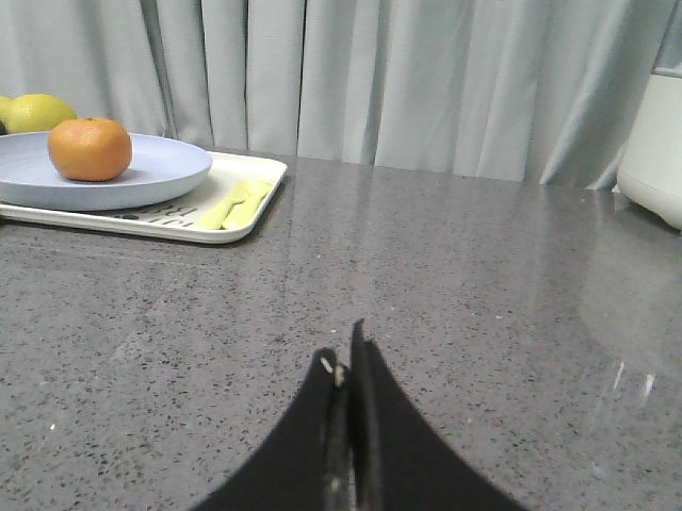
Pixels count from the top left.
Question: Is the distance from the camera to the point at (242, 22) smaller than the distance from the camera to the point at (329, 481)? (Y/N)
Answer: N.

Question: Depth of the point at (624, 150) from the viewer? Measure in inches.
Answer: 28 in.

Question: What's the depth of the white appliance at (652, 149) in this frame? Measure in inches.
Answer: 22 in.

Question: Need depth of the point at (108, 425) from the camera. Measure in inches.
Answer: 9 in.

Question: Using depth, how far is the white appliance at (652, 149) from the point at (242, 22)? Measure in inches.
Answer: 21 in.

Question: How far back from the lens is the point at (218, 270)? Measure in inches.
Answer: 15 in.

Question: Work out how far the point at (66, 285) is from the camera's viewpoint. Measure in inches.
Answer: 13 in.

Question: How far back from the lens is the point at (278, 272)? Measure in inches.
Answer: 15 in.

